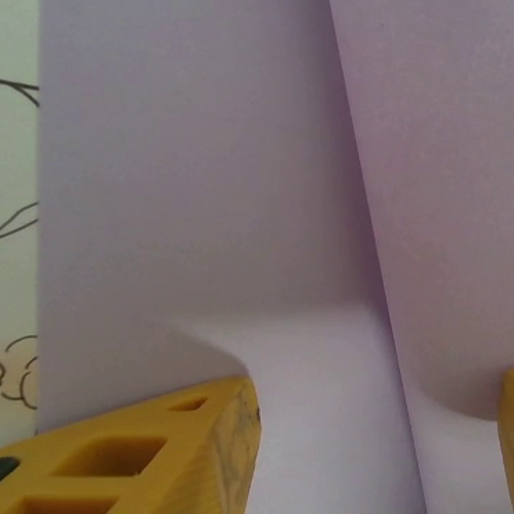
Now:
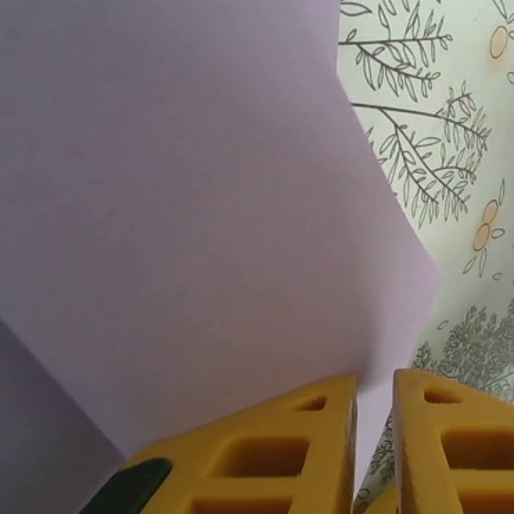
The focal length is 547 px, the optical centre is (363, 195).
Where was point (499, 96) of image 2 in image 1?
out of view
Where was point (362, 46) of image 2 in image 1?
moved
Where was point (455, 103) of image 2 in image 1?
out of view
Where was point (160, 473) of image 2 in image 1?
on the gripper
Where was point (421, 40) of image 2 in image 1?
out of view
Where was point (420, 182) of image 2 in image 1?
out of view
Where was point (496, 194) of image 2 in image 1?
out of view
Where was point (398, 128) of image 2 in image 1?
out of view
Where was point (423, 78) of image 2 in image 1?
out of view
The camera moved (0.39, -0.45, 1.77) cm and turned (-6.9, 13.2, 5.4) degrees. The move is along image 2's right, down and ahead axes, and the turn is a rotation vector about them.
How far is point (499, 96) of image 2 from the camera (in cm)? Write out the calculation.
Same point in image 1: out of view, so can't triangulate
Estimated depth ≈ 14.3 cm
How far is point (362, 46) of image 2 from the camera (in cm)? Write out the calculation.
Same point in image 1: it moved, so can't triangulate
Estimated depth ≈ 9.6 cm
